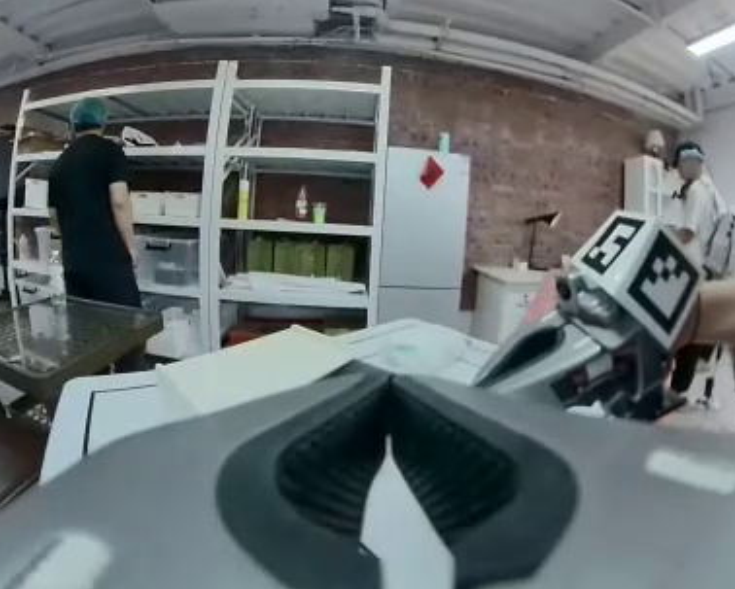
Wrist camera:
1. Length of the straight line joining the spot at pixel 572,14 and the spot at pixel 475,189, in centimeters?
178.7 centimeters
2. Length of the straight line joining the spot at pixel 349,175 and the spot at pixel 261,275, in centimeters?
99.4 centimeters
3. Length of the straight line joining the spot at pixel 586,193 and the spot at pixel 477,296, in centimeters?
154.5 centimeters
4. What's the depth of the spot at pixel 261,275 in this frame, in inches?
72.6 inches
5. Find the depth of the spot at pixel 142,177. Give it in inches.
78.1 inches
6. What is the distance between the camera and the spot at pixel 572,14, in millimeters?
1389 millimeters
